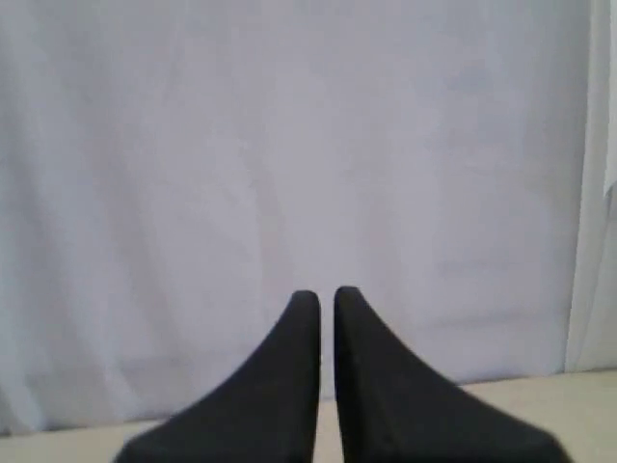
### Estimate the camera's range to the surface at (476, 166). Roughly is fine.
Maybe 66 cm.

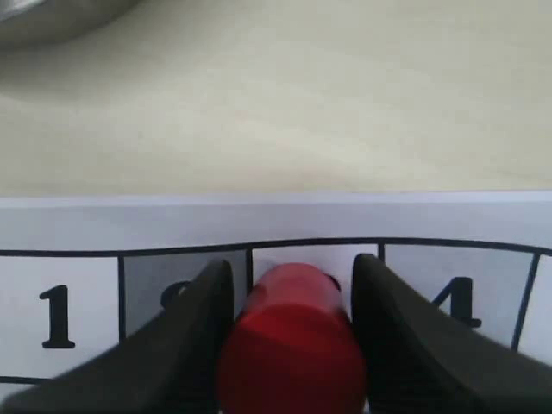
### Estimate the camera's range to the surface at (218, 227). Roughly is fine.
Maybe 15 cm.

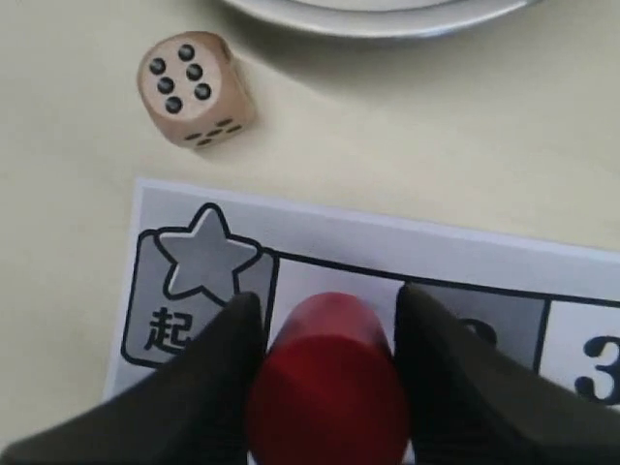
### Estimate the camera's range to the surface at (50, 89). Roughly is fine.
Maybe 18 cm.

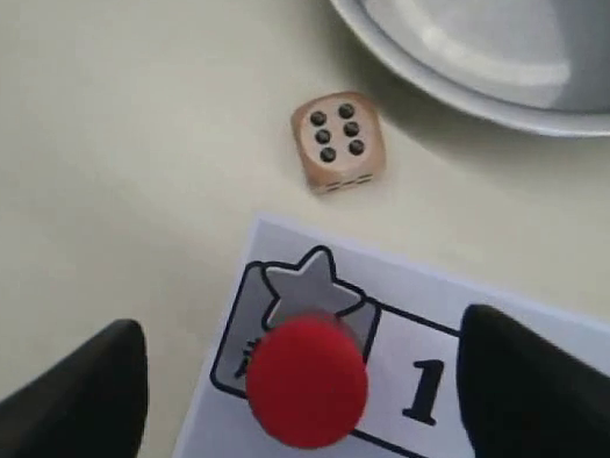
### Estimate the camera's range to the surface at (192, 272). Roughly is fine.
Maybe 22 cm.

